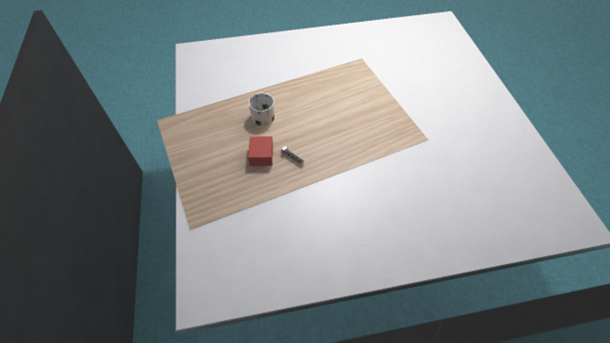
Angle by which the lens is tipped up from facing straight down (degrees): 35°
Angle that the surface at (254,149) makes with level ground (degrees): 0°
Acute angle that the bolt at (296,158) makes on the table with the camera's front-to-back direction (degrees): 51°
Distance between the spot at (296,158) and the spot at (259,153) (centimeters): 8.7 cm
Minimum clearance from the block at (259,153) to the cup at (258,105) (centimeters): 6.1 cm
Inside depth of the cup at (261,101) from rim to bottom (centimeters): 5.3 cm
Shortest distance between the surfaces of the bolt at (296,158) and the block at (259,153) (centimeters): 1.9 cm
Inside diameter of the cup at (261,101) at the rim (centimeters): 5.9 cm
